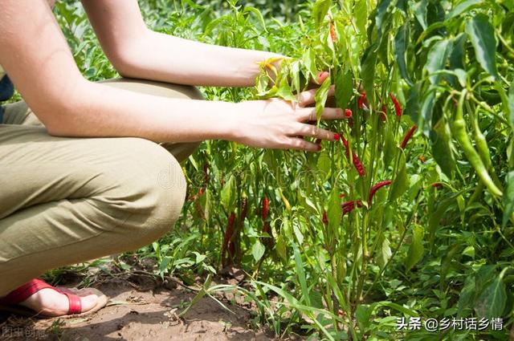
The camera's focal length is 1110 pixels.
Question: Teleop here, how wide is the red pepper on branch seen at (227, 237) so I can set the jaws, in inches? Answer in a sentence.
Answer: To grasp the red pepper on branch seen at (227, 237), the gripper must open about 0.4 inches.

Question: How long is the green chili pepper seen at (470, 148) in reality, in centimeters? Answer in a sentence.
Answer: Taking its longest dimension, the green chili pepper seen at (470, 148) measures about 12.1 centimeters.

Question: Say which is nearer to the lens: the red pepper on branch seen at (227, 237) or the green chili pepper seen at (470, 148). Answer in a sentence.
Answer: Looking at the red pepper on branch seen at (227, 237) and the green chili pepper seen at (470, 148), what sits nearer the lens is the green chili pepper.

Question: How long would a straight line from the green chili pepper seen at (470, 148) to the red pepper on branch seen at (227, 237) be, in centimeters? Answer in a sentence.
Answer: The distance from the green chili pepper seen at (470, 148) to the red pepper on branch seen at (227, 237) is 69.4 centimeters.

